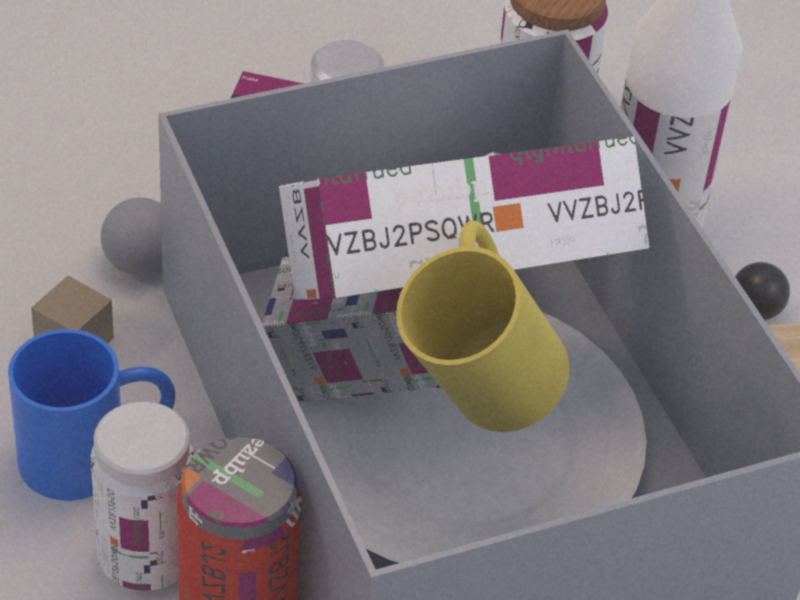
1. Let me know the depth of the spot at (275, 216). A rough figure will do. Tell me briefly.
About 5 feet.
2. Estimate the camera's range to the jar at (139, 493). A rough figure will do. Tell me briefly.
It's about 4 feet away.
3. Where along the depth axis is the spot at (447, 77), counting from the camera? A rough figure will do. Tell me briefly.
I'd estimate 5 feet.
4. The box at (438, 200) and the spot at (784, 283): which of them is farther from the lens? Tell me briefly.
The spot at (784, 283) is further.
